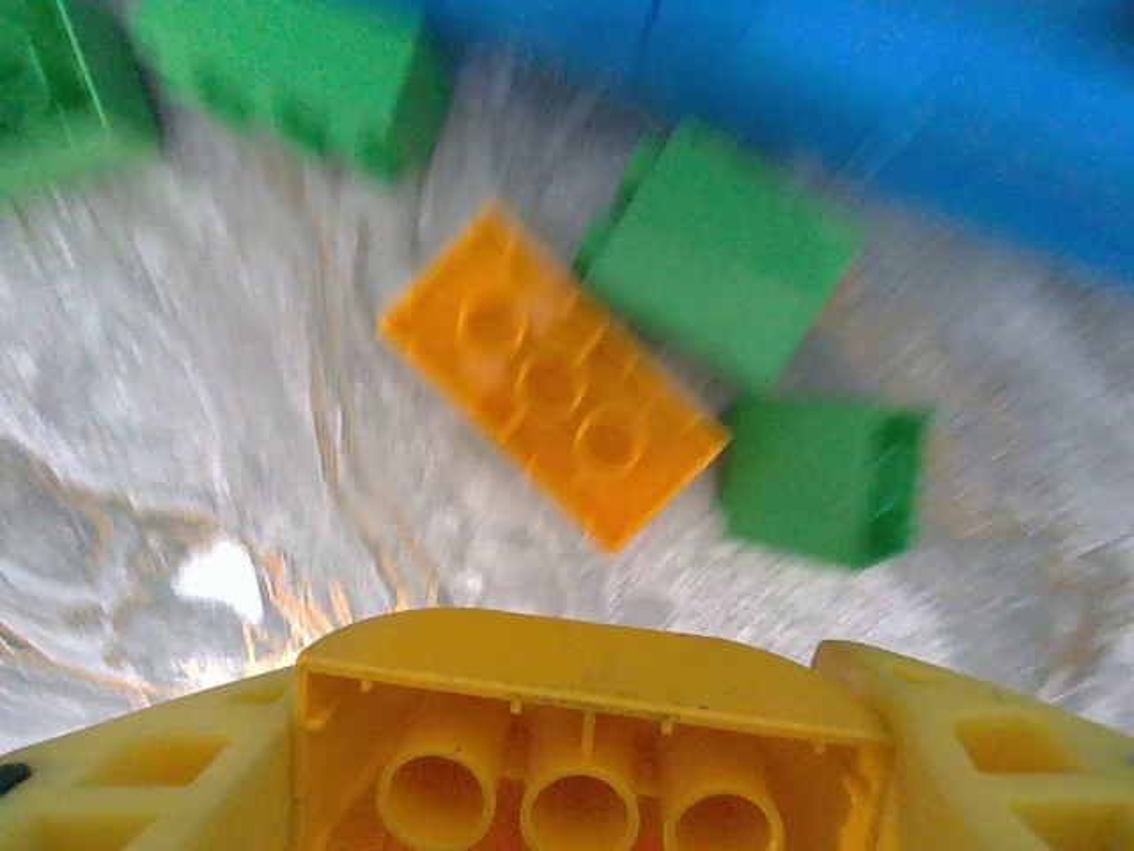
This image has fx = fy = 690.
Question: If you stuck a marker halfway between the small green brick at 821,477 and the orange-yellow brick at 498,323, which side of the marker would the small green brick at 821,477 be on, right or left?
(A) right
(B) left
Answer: (A)

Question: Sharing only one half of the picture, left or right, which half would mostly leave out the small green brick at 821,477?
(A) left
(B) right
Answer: (A)

